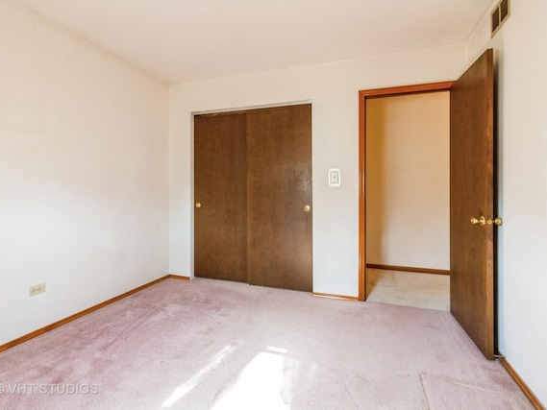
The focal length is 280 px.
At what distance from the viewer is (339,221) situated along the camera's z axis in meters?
3.13

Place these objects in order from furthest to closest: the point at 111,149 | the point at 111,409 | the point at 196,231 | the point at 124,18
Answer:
the point at 196,231
the point at 111,149
the point at 124,18
the point at 111,409

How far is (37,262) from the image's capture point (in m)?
2.28

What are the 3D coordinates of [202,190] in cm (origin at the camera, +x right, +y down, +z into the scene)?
(-95, -19, 377)

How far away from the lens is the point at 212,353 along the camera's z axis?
2026mm

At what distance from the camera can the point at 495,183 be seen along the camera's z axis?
203 centimetres

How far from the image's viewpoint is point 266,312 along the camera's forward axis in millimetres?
2757

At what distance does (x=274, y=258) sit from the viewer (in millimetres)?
3444

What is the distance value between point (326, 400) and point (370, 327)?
103 centimetres

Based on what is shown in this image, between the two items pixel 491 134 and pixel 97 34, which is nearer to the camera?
pixel 491 134

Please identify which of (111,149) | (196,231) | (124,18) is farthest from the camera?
(196,231)

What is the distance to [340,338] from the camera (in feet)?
7.44

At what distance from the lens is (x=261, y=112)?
3.42m

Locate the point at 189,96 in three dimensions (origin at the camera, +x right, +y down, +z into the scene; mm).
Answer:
(-1095, -1418, 3688)

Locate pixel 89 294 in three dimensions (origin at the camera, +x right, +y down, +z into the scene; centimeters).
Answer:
(-178, 87, 272)

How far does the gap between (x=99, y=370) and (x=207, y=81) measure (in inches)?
126

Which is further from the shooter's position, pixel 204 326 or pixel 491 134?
pixel 204 326

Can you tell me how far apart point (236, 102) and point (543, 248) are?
3078 millimetres

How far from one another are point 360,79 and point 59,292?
3.54 m

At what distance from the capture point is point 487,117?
193 centimetres

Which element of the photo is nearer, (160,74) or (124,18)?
(124,18)

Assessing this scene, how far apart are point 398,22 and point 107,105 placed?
283cm

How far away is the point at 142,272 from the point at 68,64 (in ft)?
7.42
